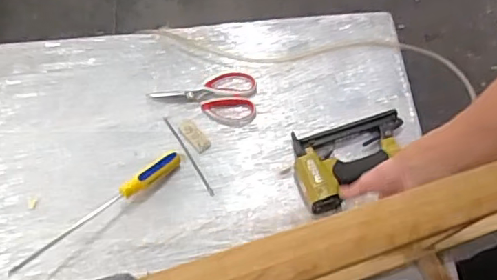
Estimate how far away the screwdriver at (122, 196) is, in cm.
86.5
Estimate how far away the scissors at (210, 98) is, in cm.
96.1
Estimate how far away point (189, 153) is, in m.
0.916
